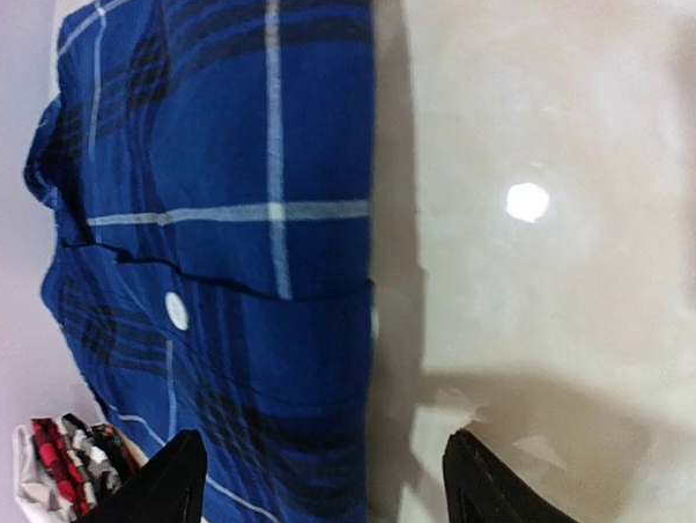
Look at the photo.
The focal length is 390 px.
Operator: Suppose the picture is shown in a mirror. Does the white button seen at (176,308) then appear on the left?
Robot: no
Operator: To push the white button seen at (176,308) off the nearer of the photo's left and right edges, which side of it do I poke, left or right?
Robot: right
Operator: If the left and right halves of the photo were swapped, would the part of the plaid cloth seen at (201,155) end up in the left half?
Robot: no
